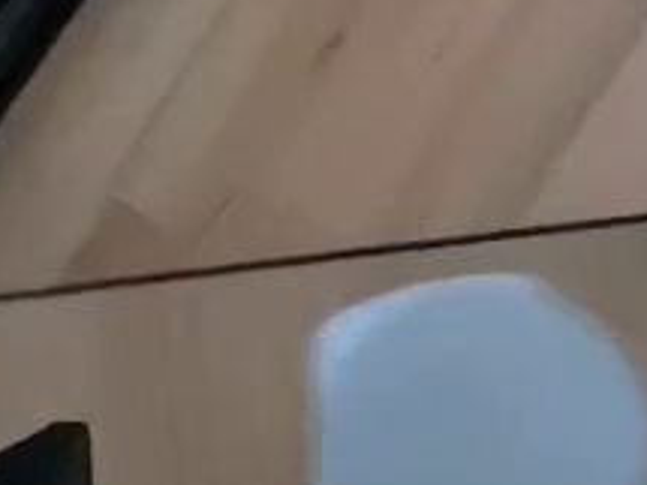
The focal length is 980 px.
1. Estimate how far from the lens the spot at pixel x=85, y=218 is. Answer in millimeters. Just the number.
251
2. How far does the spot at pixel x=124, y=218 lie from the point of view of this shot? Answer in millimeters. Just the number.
251
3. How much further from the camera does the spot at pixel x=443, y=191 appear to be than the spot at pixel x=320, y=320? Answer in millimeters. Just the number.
51
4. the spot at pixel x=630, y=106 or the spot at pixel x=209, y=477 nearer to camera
spot at pixel x=209, y=477
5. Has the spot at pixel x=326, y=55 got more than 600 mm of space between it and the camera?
No
